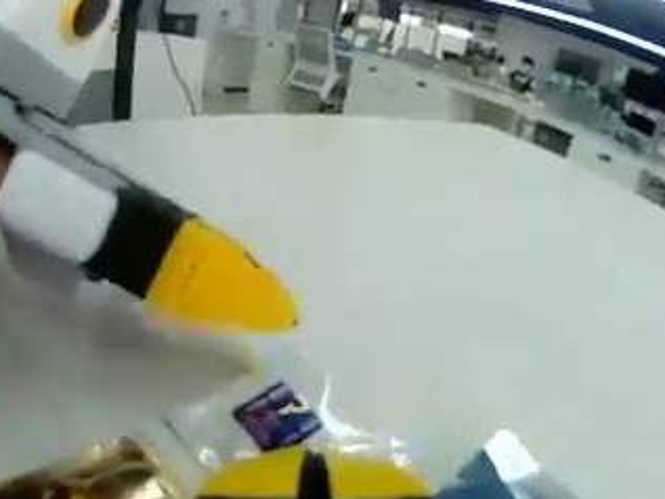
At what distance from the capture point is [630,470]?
13.8 cm

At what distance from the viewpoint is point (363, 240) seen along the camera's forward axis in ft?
0.906

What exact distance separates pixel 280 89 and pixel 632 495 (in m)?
3.667

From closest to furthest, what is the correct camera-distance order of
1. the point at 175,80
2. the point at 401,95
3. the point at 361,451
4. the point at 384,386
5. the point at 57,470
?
the point at 57,470 → the point at 361,451 → the point at 384,386 → the point at 175,80 → the point at 401,95

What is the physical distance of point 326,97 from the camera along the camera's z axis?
3.140 metres

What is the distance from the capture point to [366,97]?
9.232ft

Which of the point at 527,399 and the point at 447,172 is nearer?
the point at 527,399

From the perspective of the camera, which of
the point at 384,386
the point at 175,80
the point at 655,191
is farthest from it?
the point at 655,191

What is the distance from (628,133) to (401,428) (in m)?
5.051

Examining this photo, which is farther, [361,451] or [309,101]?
[309,101]

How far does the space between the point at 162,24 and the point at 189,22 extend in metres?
0.363

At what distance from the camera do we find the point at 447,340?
0.201 metres

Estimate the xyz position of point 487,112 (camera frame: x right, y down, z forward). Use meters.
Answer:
(1.037, -0.915, 2.711)

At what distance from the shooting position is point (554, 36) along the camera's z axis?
4310 millimetres

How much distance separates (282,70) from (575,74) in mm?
3465

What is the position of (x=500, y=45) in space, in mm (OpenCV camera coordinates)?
(2035, -2458, 4625)

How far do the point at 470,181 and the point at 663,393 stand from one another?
1.039 ft

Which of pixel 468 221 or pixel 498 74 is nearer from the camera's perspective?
pixel 468 221

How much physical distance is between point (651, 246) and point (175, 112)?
6.240ft

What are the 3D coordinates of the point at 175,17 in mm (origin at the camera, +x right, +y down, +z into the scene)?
(-1603, -2437, 3932)

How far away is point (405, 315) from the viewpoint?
21.3 cm

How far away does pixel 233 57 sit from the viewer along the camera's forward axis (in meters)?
4.086

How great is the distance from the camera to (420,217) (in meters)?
0.333
